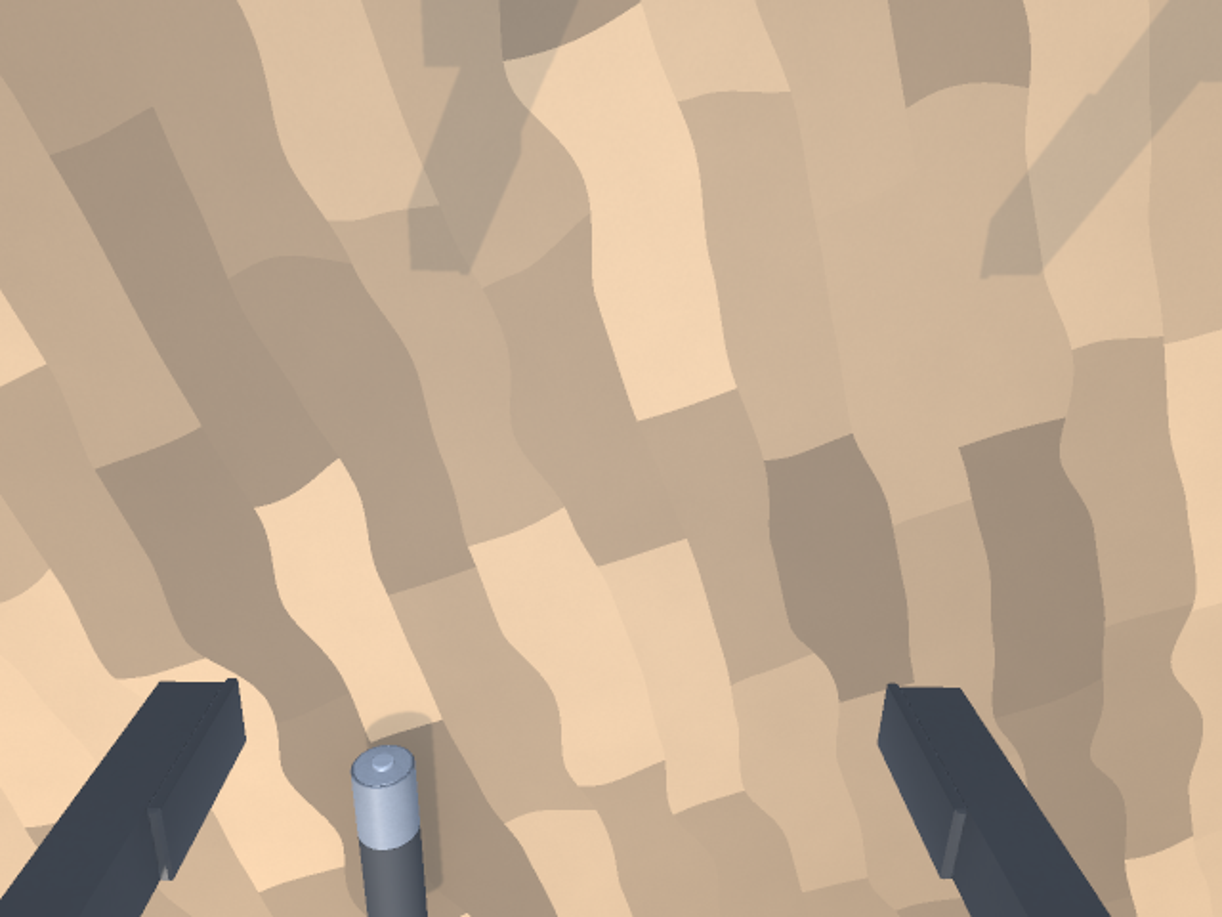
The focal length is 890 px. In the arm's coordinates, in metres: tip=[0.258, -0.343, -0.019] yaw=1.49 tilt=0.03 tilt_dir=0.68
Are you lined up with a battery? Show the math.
Battery: pixel (390, 831)
Going straight down, the gripper lands at: (564, 502)
Error right in the picture ≈ -0.038 m
Error up in the picture ≈ -0.076 m
Picture right, in the arm's axes = (cos(yaw), sin(yaw)) = (cos(1.49), sin(1.49)) = (0.081, 0.997)
Picture up, in the arm's axes = (-sin(yaw), cos(yaw)) = (-0.997, 0.081)
Move = error right × picture right + error up × picture up = -0.038 × (0.081, 0.997) + (-0.076) × (-0.997, 0.081) = (0.073, -0.044) m
Target = tip + move = (0.258, -0.343) + (0.073, -0.044) = (0.331, -0.387) m
Distance to move = √(0.073² + (-0.044)²) = 0.085 m
Lined up (within 0.02 m)? 0.085 ≥ 0.02, so no
